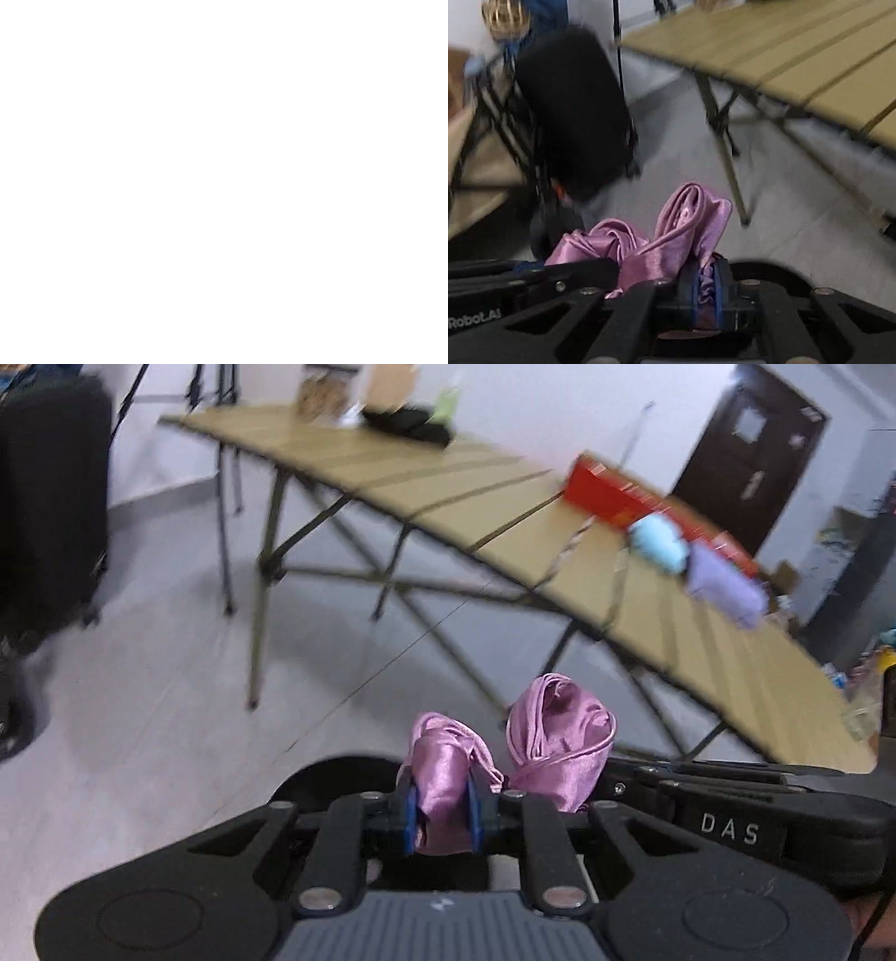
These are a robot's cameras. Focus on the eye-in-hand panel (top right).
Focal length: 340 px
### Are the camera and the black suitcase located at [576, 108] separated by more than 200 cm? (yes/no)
No.

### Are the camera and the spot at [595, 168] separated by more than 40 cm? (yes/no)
Yes.

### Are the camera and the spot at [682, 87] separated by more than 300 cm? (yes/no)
No.

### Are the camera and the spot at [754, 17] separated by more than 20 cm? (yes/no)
Yes.

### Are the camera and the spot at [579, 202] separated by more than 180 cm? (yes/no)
No.

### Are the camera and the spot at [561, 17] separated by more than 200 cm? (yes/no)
No.

